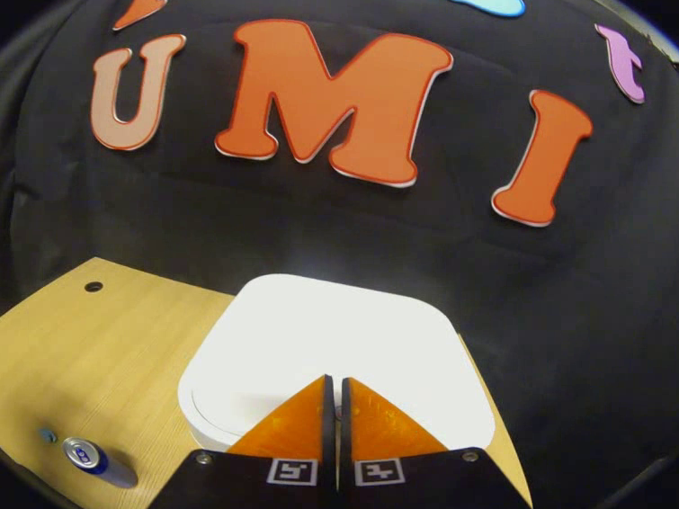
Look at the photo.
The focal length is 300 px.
The distance between the lens and the spot at pixel (323, 240) is 21.3 in.
The picture puts the spot at pixel (199, 299) at a depth of 24.5 in.
From the lens, the spot at pixel (328, 109) is about 15.5 in away.
